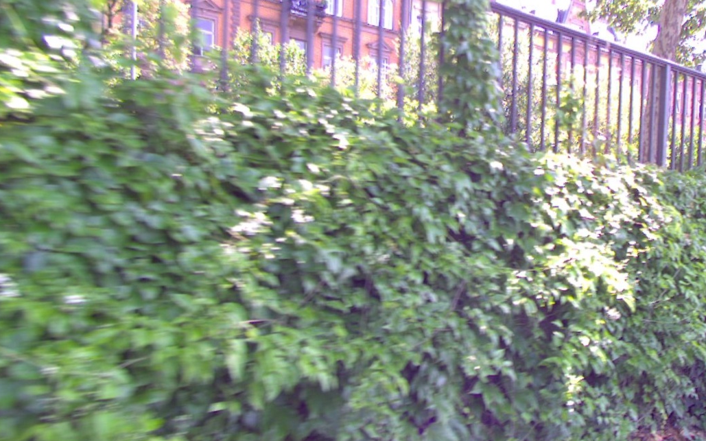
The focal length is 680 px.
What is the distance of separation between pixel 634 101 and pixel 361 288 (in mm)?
2793

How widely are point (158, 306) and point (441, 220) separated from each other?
4.34 ft

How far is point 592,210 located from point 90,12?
2.67 m

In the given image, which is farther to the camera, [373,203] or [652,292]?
[652,292]

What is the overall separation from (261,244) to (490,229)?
1.27 meters

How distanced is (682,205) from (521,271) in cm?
176

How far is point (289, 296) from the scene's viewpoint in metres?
2.56

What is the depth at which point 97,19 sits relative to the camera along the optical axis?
2.85 metres

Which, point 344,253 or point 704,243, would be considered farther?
point 704,243

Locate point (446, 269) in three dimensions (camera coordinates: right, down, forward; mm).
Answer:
(423, 211, 3027)

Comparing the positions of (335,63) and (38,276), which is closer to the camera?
(38,276)

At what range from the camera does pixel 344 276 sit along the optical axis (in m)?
2.71

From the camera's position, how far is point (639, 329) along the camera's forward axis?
3.84 meters

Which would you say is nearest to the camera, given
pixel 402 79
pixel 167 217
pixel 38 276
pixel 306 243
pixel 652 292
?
pixel 38 276

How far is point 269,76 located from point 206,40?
1.04 ft

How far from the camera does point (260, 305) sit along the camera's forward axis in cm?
255

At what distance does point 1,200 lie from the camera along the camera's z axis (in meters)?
1.89

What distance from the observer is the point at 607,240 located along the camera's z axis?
388 cm

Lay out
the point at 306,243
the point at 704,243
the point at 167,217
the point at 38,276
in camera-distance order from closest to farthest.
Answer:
the point at 38,276 < the point at 167,217 < the point at 306,243 < the point at 704,243

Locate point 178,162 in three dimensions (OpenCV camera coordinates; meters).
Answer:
(-0.58, -0.18, 2.45)

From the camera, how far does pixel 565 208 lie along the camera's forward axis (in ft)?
12.4

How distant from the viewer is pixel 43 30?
2.57 meters

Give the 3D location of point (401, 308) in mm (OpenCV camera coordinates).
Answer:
(205, 354, 2834)
